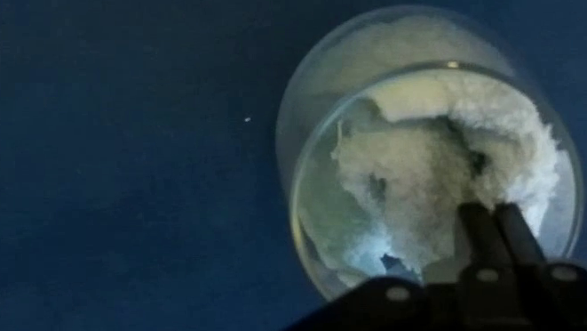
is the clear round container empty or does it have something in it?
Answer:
it has some white fluffy stuff in it.
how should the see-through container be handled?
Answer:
gently, without squeezing or knocking it
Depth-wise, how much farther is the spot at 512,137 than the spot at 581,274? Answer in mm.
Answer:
The gap is 41 mm.
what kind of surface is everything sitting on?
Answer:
a plain dark blue surface
